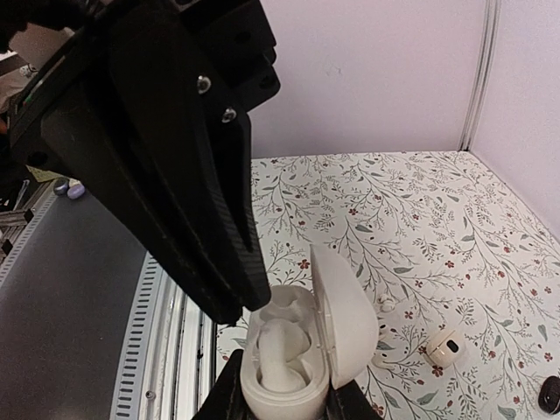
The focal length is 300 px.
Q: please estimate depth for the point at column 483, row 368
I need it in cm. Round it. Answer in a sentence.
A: The depth of the point at column 483, row 368 is 29 cm.
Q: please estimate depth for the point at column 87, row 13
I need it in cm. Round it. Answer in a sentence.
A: The depth of the point at column 87, row 13 is 7 cm.
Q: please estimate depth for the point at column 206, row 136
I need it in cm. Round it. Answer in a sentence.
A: The depth of the point at column 206, row 136 is 7 cm.
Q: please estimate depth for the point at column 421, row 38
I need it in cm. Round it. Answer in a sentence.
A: The depth of the point at column 421, row 38 is 62 cm.
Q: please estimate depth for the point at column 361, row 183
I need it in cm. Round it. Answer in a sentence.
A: The depth of the point at column 361, row 183 is 64 cm.
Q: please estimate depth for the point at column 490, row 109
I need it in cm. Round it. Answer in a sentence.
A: The depth of the point at column 490, row 109 is 68 cm.
